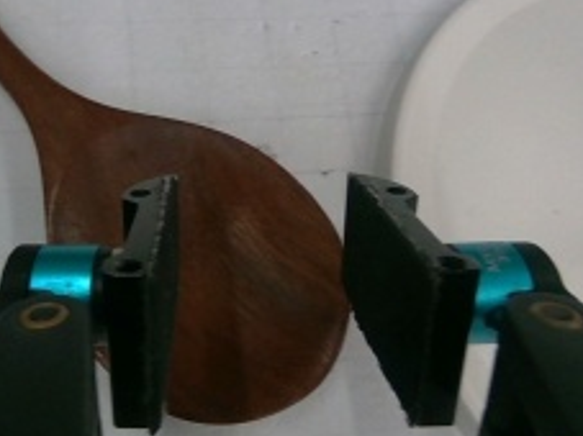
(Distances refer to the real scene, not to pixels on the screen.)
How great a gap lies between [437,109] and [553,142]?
0.038m

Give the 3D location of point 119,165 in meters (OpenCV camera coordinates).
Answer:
(-0.048, -0.015, 0.152)

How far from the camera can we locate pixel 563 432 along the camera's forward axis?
0.191 feet

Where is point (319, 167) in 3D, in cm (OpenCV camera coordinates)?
(0.8, -1.6, 18.1)

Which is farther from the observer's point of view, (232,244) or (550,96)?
(550,96)

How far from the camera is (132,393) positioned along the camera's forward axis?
7.8cm

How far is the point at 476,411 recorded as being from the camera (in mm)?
159

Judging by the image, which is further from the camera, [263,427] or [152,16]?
[152,16]

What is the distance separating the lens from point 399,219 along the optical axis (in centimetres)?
9.1

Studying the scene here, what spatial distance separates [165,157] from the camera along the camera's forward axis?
155 millimetres

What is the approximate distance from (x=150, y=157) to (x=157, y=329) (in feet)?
0.281

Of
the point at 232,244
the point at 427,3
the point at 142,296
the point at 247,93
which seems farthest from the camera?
the point at 427,3

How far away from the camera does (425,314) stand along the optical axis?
8.0cm

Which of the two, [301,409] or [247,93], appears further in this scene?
[247,93]

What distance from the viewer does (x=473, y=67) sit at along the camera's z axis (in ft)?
0.625

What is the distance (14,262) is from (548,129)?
6.59 inches

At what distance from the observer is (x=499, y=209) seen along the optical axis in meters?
0.176

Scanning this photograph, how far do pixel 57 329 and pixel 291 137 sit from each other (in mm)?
128

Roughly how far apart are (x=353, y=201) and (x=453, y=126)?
3.14 inches

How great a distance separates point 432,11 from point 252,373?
14.5 centimetres

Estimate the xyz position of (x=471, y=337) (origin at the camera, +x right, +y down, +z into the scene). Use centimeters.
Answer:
(2.5, 1.7, 8.3)

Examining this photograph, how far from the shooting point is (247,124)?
18.0cm

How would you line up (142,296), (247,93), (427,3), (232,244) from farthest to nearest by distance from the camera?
(427,3) > (247,93) > (232,244) > (142,296)
